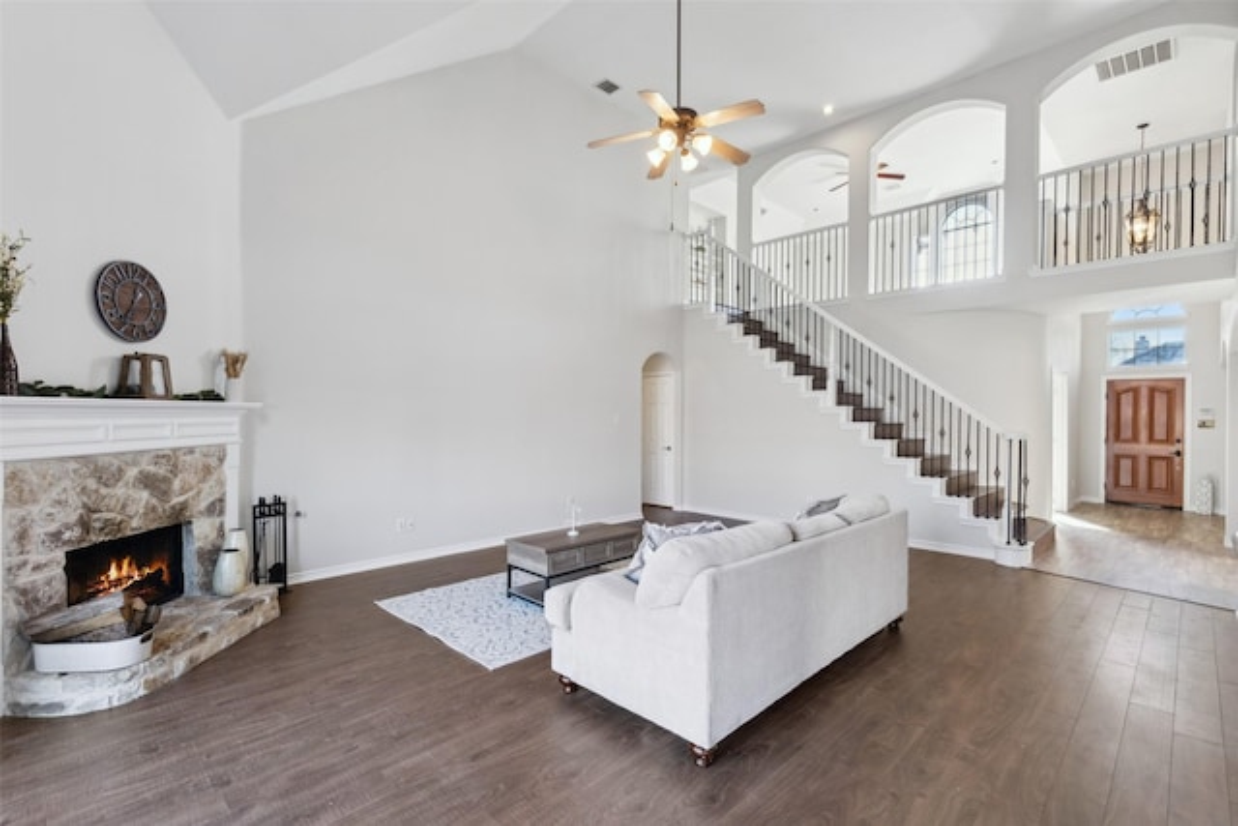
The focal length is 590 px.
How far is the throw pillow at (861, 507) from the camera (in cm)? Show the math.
Endpoints: (834, 513), (889, 501)
Physical span: about 36.5 cm
Span in pixels = sqrt((889 - 834)^2 + (513 - 501)^2) = 56 px
Depth = focal length * physical span / span in pixels = 590 * 36.5 / 56 = 384.6 cm
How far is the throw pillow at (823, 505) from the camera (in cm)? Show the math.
Endpoints: (795, 518), (846, 495)
Physical span: about 38.6 cm
Span in pixels = sqrt((846 - 795)^2 + (518 - 495)^2) = 56 px
Depth = focal length * physical span / span in pixels = 590 * 38.6 / 56 = 406.7 cm
